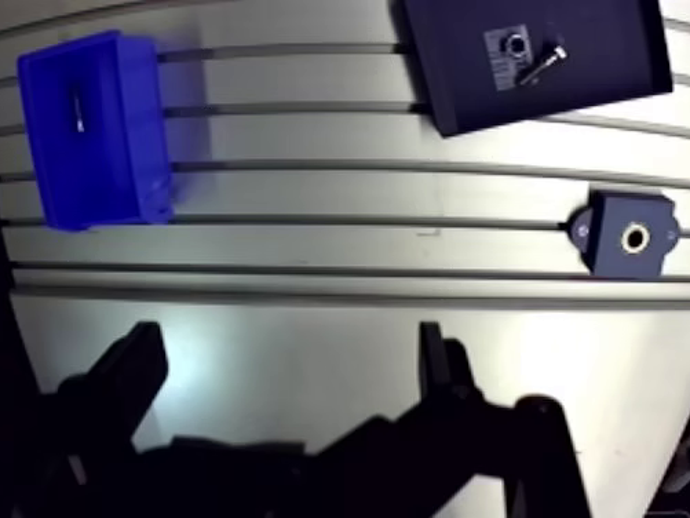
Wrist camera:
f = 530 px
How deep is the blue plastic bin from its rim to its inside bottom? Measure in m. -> 0.08
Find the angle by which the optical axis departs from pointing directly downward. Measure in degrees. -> 22
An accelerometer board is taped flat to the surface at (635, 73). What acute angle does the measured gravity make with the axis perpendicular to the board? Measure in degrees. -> 0
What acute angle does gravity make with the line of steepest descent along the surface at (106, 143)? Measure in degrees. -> 86
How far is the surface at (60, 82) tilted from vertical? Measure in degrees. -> 1
